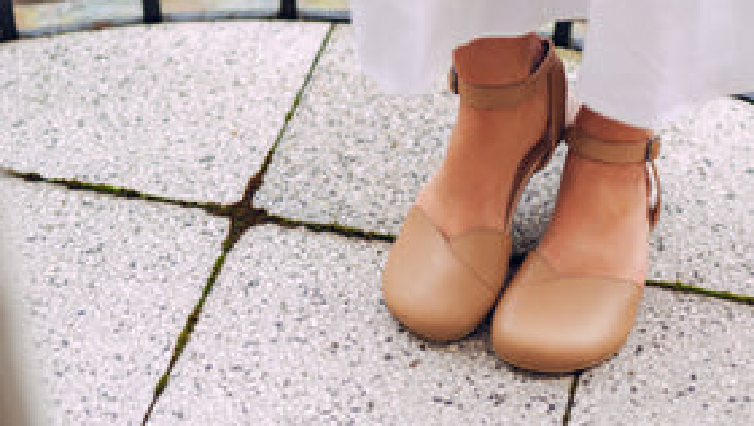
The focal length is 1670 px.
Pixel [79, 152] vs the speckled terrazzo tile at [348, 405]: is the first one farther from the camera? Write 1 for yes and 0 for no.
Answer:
1
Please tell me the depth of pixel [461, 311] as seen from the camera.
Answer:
1059 mm
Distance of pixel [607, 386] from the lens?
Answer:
1061 mm
